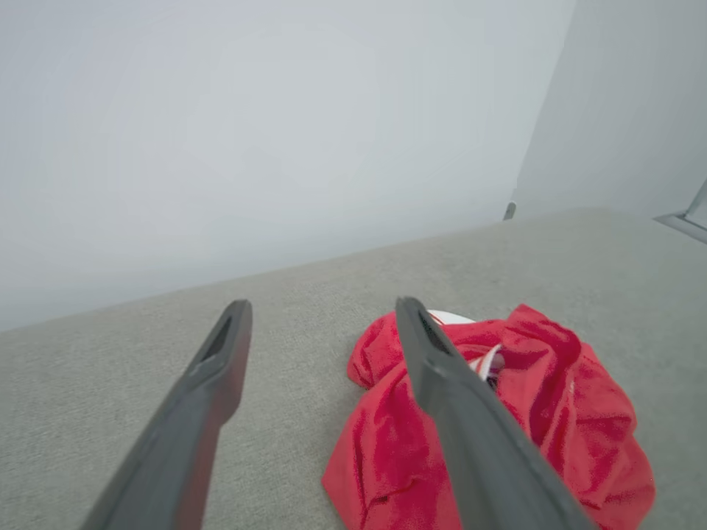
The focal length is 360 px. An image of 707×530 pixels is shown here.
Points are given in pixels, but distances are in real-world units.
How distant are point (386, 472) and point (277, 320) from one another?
180 millimetres

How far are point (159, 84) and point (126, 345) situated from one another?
0.899 feet

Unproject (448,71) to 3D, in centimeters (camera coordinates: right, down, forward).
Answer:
(14.3, -29.3, 54.4)

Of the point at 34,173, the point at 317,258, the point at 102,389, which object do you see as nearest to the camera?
the point at 102,389

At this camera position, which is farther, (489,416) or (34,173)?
(34,173)

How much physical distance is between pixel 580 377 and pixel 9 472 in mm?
368

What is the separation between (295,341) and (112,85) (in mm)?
322

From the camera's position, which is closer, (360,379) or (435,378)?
(435,378)

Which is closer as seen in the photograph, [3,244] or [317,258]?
[3,244]

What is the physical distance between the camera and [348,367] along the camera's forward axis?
29.3cm

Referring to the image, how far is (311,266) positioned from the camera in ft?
1.38

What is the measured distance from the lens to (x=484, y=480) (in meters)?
0.06

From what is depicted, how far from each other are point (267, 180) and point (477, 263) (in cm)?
29.3

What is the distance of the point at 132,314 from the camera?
1.132 feet

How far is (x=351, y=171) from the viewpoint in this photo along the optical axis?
1.815 ft

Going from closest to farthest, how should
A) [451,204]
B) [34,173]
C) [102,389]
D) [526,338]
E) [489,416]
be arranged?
[489,416], [526,338], [102,389], [34,173], [451,204]

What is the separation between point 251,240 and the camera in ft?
1.73

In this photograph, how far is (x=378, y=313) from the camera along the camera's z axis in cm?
35.6

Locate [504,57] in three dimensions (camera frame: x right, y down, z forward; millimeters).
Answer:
(242, -334, 581)

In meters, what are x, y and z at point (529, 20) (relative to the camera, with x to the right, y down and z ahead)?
(0.277, -0.387, 0.568)

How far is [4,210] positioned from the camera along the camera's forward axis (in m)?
0.35

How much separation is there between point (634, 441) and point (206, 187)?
0.47 m

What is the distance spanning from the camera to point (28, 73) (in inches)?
12.04
